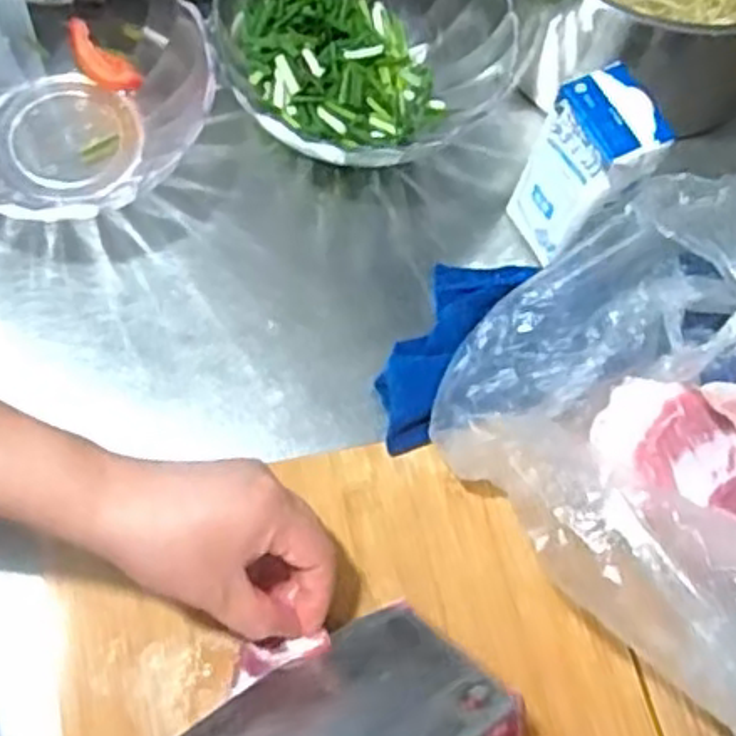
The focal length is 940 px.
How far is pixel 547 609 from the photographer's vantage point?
1.706 feet

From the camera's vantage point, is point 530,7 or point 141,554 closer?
point 141,554

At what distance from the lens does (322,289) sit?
2.011ft

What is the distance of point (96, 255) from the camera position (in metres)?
0.589

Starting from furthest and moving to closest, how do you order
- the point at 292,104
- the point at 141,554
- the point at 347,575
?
the point at 292,104 → the point at 347,575 → the point at 141,554

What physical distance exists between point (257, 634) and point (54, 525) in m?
0.106

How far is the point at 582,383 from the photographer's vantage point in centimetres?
53.1

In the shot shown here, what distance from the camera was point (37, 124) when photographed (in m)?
0.616

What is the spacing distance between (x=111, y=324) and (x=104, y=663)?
0.666ft

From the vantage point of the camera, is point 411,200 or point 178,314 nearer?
point 178,314

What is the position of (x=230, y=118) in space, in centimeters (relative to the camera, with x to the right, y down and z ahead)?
(-9.8, -17.5, 64.5)

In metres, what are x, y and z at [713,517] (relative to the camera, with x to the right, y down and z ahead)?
(0.163, 0.071, 0.474)

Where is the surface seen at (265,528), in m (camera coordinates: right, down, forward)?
(-0.048, 0.072, 0.423)

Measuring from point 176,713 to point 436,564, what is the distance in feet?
0.518

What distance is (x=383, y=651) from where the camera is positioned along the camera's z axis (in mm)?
463

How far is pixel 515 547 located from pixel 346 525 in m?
0.093

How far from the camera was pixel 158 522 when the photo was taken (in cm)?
40.7

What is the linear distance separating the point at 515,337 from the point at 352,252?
142 mm

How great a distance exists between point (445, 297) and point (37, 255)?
10.40 inches

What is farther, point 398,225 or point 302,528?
point 398,225

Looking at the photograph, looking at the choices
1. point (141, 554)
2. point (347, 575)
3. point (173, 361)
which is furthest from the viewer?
point (173, 361)

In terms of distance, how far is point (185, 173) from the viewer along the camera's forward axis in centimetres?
62.1

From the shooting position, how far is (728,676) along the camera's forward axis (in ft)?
1.443
